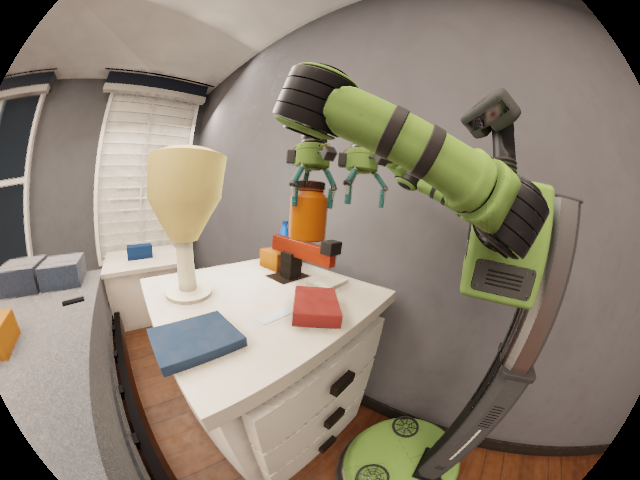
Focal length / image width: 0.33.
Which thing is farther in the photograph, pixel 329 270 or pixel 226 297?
pixel 329 270

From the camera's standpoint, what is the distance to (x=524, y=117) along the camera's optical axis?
1.528ft

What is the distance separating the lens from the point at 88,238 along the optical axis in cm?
141.9

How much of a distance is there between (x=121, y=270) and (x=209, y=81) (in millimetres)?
2334

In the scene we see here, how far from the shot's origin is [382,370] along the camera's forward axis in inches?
38.82

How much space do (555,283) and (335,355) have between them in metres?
0.608

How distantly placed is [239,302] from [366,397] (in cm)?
100.8

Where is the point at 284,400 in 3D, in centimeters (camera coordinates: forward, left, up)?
(39.0, 8.1, -36.8)

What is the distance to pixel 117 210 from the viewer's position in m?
1.610

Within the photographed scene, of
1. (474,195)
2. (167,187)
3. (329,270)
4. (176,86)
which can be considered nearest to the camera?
(474,195)

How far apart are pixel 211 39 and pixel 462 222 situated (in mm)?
2346

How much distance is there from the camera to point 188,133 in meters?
2.113

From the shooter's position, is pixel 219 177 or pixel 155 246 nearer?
pixel 219 177

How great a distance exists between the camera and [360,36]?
84.8 cm

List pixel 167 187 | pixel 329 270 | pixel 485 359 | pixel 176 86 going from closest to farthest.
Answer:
pixel 167 187 → pixel 485 359 → pixel 329 270 → pixel 176 86

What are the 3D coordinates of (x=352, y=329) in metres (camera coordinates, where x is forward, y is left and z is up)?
(0.585, -0.095, -0.262)

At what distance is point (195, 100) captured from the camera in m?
1.936

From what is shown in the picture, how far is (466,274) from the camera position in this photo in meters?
0.321

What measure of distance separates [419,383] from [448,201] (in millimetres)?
1068

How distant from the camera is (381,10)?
0.718 metres

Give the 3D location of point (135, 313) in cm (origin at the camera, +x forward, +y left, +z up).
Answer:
(135.4, 167.8, -66.9)

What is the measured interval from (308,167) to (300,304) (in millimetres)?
383

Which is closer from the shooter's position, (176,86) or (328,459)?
(328,459)
